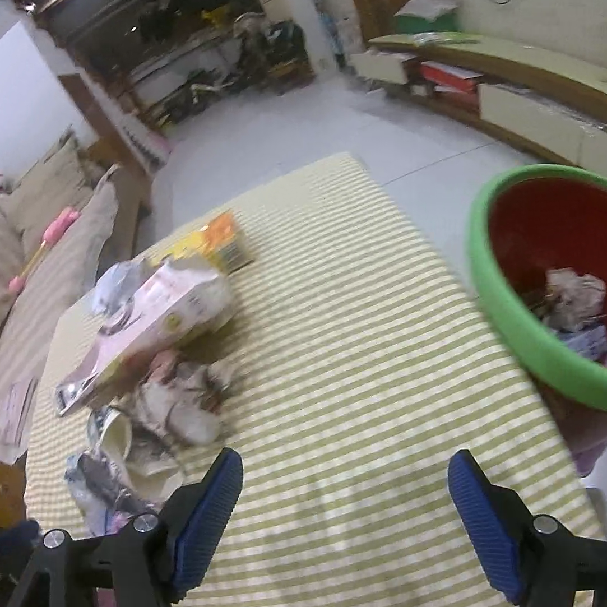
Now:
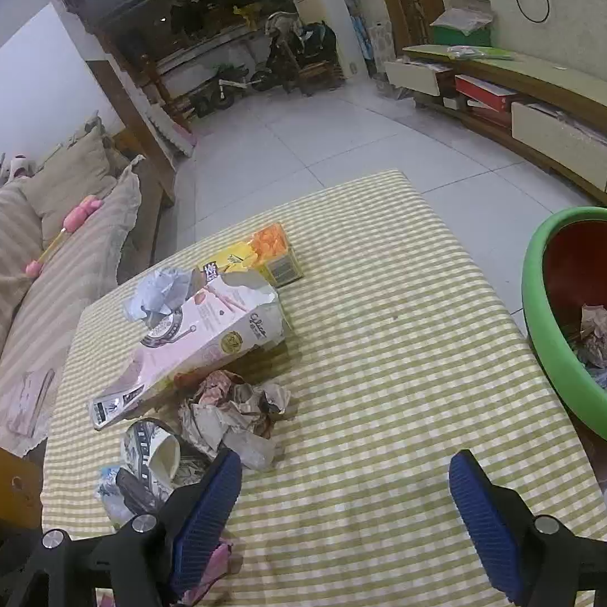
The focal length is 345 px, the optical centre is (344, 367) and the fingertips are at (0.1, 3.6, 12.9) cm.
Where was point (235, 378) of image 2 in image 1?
[180, 357]
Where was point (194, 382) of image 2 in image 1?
[143, 363]
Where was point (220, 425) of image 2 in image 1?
[166, 402]
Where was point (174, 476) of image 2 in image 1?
[128, 456]
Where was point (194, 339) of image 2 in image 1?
[142, 323]
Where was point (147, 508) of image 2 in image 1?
[117, 496]
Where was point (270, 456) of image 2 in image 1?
[216, 431]
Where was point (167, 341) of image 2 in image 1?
[120, 328]
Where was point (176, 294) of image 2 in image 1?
[129, 285]
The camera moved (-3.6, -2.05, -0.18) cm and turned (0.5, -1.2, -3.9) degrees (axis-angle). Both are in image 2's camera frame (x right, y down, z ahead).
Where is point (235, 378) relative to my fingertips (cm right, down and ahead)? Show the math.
Match in image 1: (180, 357)
Lens distortion: too large to triangulate
Depth: about 23.2 cm
Right of the camera: about -7.6 cm
Down from the camera: about 0.8 cm
Offset = (right, down, depth) - fingertips = (-7.6, 0.8, 23.2) - (0.1, 3.6, 12.9) = (-7.7, -2.8, 10.3) cm
Between the fingers? no
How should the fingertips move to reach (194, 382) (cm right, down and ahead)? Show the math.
Match in image 1: (143, 363)
Lens distortion: too large to triangulate
Depth: about 22.7 cm
Right of the camera: about -10.6 cm
Down from the camera: about 1.1 cm
Offset = (right, down, depth) - fingertips = (-10.6, 1.1, 22.7) - (0.1, 3.6, 12.9) = (-10.7, -2.5, 9.8) cm
Between the fingers? no
